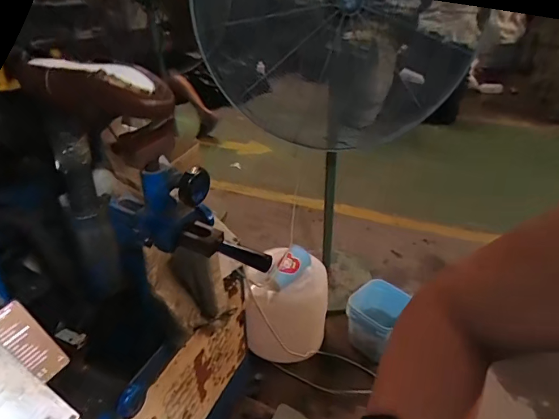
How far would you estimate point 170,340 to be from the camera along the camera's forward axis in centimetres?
80.5

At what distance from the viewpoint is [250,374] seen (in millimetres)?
1358

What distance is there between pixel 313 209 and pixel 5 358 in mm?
1984

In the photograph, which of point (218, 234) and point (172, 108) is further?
point (218, 234)

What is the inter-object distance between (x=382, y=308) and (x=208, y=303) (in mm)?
930

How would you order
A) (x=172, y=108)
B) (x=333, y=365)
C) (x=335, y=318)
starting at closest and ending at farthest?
1. (x=172, y=108)
2. (x=333, y=365)
3. (x=335, y=318)

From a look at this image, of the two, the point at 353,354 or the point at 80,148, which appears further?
the point at 353,354

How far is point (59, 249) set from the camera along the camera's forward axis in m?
0.834

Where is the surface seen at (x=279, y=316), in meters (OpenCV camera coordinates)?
(-0.001, 0.361, 1.379)

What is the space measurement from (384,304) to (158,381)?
1.044m

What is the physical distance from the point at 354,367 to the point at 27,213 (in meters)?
1.185

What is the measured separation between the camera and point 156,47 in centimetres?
183.2

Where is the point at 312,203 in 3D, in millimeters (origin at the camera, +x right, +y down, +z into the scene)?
(198, -36, 2487)

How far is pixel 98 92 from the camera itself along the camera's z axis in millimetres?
522

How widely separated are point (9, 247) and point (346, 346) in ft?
3.961

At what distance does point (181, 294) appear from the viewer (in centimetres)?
87.5

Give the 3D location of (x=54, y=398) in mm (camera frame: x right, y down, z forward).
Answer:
(-354, 298, 641)

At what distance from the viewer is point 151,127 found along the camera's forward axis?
1.750 ft

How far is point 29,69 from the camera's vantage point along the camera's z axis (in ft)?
1.879

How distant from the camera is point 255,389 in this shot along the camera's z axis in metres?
1.333

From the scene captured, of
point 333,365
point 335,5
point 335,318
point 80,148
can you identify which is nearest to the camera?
point 80,148

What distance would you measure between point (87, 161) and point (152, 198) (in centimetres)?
16.0

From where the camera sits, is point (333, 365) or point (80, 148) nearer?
point (80, 148)
